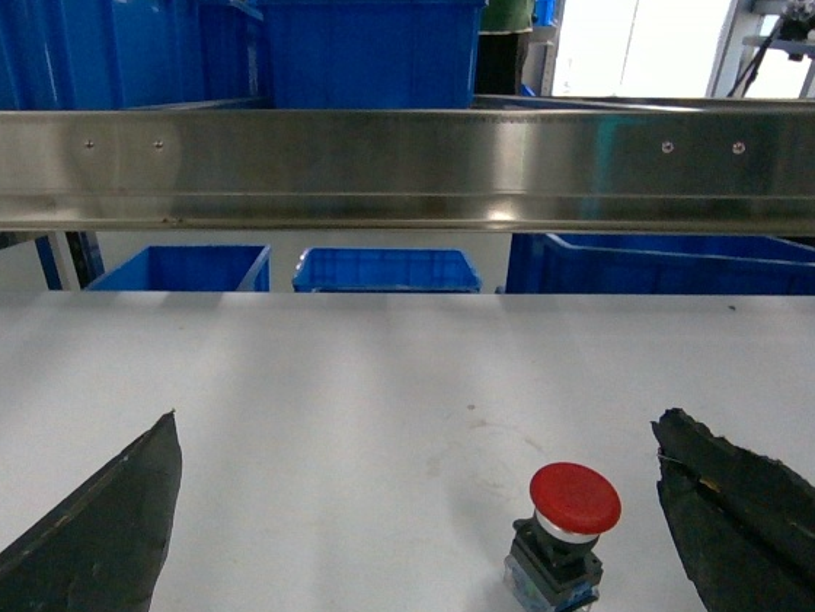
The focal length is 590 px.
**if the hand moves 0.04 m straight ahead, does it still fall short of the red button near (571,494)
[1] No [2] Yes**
2

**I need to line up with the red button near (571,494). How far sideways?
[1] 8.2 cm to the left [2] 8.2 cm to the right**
2

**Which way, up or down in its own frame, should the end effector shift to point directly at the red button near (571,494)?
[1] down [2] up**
1

